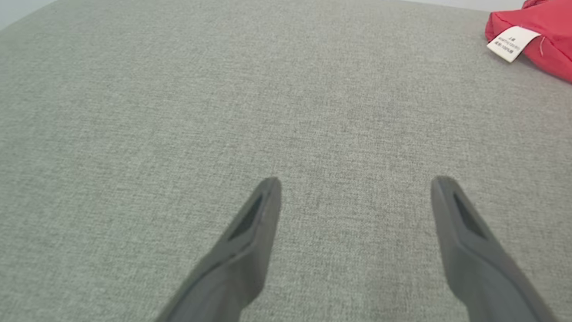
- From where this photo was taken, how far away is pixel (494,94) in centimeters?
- approximately 24.3 cm
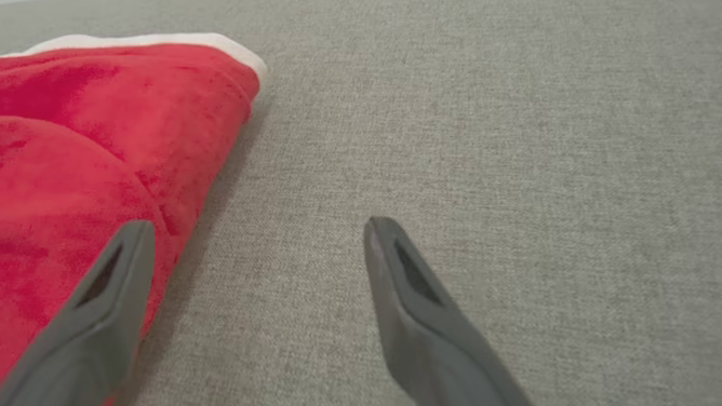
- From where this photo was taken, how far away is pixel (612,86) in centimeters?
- approximately 21.1 cm
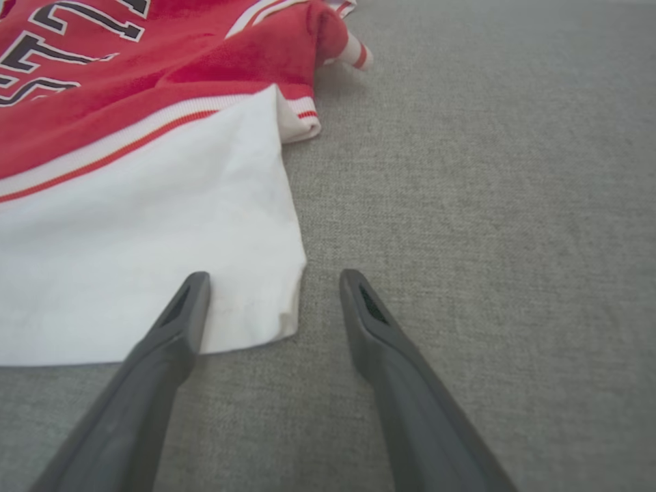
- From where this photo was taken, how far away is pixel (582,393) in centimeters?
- approximately 9.0 cm
